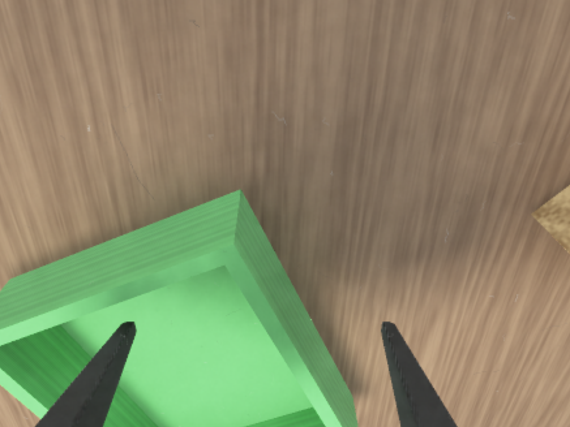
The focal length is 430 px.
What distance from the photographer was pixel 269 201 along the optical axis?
134 mm

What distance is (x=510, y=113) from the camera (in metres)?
0.121

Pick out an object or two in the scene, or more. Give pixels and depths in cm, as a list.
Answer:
- tray (181, 341): 16.1 cm

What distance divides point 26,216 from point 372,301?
120mm

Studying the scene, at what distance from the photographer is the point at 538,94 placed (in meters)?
0.118

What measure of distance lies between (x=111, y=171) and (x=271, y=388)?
10.8cm

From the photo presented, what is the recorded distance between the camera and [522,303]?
0.160 meters

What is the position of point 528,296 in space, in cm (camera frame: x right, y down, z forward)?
(9.0, 3.1, 15.8)

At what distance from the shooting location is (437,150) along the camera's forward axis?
126mm

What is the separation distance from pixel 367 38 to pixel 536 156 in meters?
0.065

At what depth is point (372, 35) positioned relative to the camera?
109mm

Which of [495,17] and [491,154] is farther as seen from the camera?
[491,154]

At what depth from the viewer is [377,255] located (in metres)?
0.146

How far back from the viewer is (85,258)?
0.445 ft

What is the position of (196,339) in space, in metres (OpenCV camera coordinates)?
(-0.033, 0.047, 0.160)

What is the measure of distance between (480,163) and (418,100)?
0.030m
